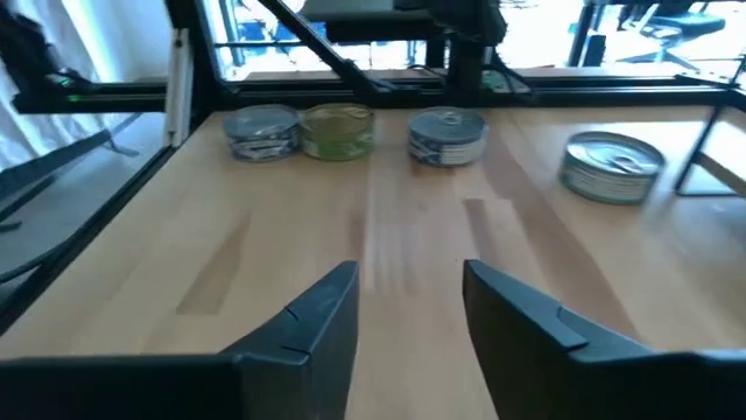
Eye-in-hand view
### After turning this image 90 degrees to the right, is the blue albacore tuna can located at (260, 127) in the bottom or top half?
top

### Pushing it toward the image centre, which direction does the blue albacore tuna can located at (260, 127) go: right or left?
right

